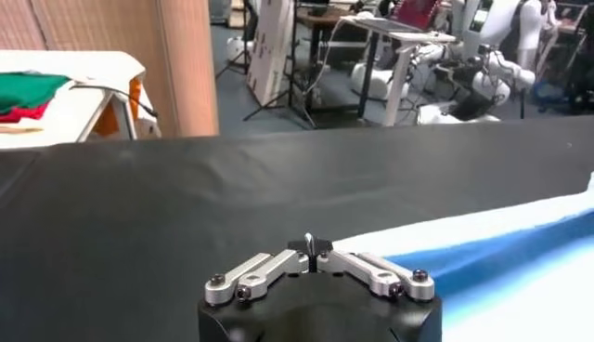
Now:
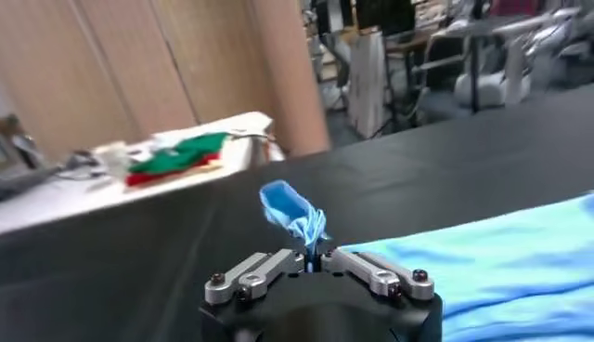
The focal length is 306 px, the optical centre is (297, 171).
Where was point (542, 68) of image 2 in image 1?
[420, 77]
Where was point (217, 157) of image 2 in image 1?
[38, 113]
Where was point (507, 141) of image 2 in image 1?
[372, 172]
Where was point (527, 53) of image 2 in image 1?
[413, 61]
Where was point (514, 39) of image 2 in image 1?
[406, 47]
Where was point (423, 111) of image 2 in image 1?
[320, 88]
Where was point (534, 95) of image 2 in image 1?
[410, 97]
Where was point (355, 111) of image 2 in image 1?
[255, 71]
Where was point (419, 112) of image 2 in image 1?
[316, 90]
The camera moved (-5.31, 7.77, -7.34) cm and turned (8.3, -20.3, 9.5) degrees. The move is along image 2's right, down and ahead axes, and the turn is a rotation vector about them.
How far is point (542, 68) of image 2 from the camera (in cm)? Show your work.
In image 1: (420, 77)
Lens distortion: small
Without the rotation = (420, 77) rotated by (-8.3, 20.3, -9.5) degrees = (545, 76)
Disparity in y = 76 − 68 = 8 px, too small to triangulate
Depth by eye ≈ 296.4 cm
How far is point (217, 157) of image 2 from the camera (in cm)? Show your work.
In image 1: (38, 113)
Lens distortion: small
Without the rotation = (38, 113) rotated by (-8.3, 20.3, -9.5) degrees = (185, 192)
Disparity in y = 192 − 157 = 35 px
Pixels from centre = 192 − 171 = 21 px
Depth = (focal length × move down − pixels from centre × move ahead) ÷ disparity = (306 × 7.77 − 21 × (-7.34)) ÷ 35 = (2377.62 − (-154.14)) ÷ 35 = 2531.76 ÷ 35 = 72.3 cm
